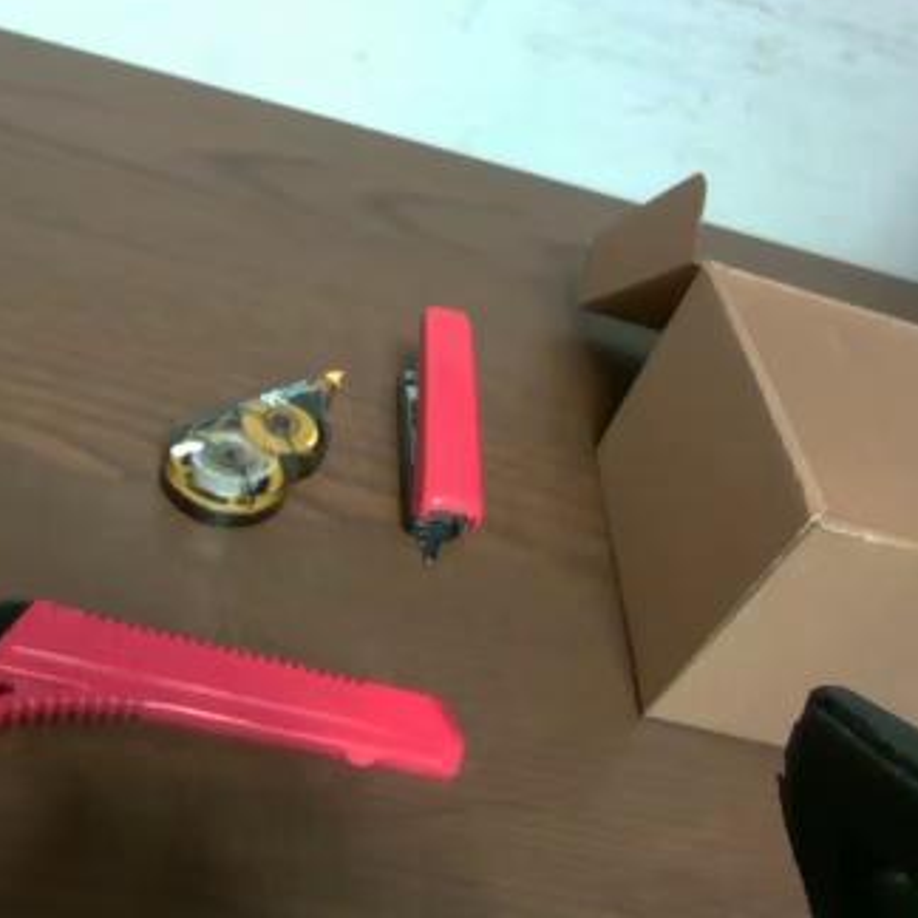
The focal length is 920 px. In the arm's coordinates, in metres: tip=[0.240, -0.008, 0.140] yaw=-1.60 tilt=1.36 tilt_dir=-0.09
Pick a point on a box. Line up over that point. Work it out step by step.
Box: pixel (882, 562)
Where the gripper would land: below the image
Gap right in the image ≈ 0.165 m
Gap up in the image ≈ 0.116 m
Image right, in the arm's axes = (cos(yaw), sin(yaw)) = (cos(-1.60), sin(-1.60)) = (-0.029, -1.000)
Image up, in the arm's axes = (-sin(yaw), cos(yaw)) = (1.000, -0.029)
Move = gap right · image right + gap up · image up = 0.165 · (-0.029, -1.000) + 0.116 · (1.000, -0.029) = (0.111, -0.168) m
Goal = tip + move = (0.240, -0.008) + (0.111, -0.168) = (0.351, -0.176) m
Length of the move = √(0.111² + (-0.168)²) = 0.201 m
Lined up to begin with (within 0.02 m)? 0.201 ≥ 0.02, so no
